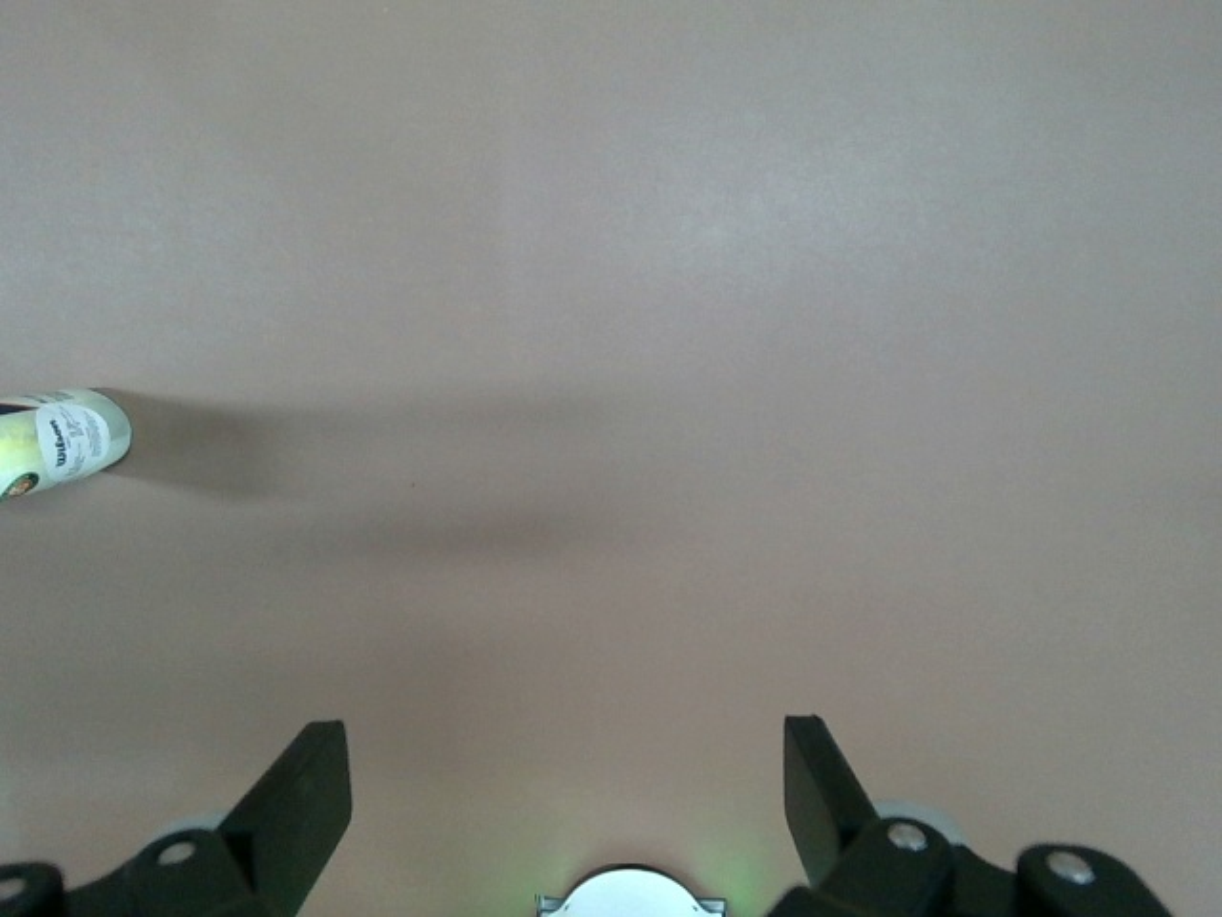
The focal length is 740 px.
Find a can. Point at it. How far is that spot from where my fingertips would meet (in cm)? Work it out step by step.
Where the fingertips would meet: at (567, 730), depth ≈ 16.4 cm
Can: at (67, 438), depth ≈ 55.7 cm
Ahead = object depth - fingertip depth = 55.7 - 16.4 = 39.3 cm
Right of the fingertips ≈ -40.7 cm
Down from the fingertips ≈ -7.7 cm
Straight-line distance = √(ahead² + right² + down²) = √(39.3² + (-40.7)² + (-7.7)²) = 57.1 cm
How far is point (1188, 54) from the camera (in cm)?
54.1
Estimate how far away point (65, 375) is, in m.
0.626
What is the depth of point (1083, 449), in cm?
61.0
